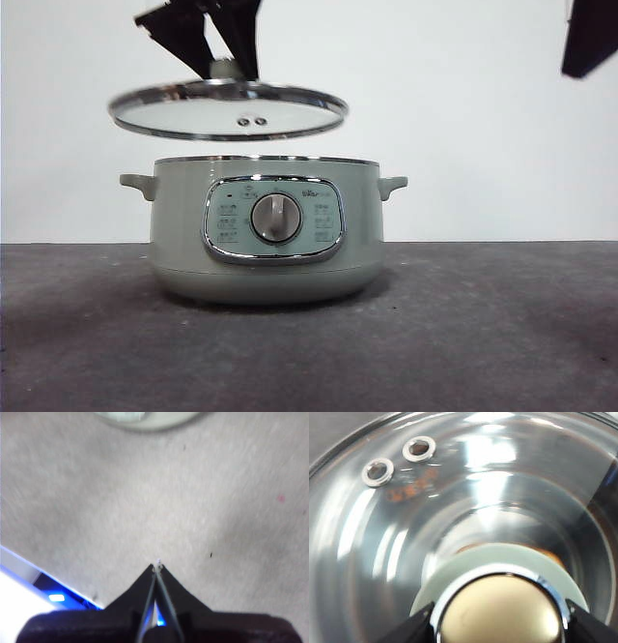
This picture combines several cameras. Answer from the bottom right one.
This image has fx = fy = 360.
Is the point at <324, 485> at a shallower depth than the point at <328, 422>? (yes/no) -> Yes
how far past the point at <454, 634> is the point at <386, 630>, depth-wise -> 0.090 m
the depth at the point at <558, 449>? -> 0.190 m
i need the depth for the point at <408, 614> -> 0.205 m
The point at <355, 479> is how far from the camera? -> 0.189 m
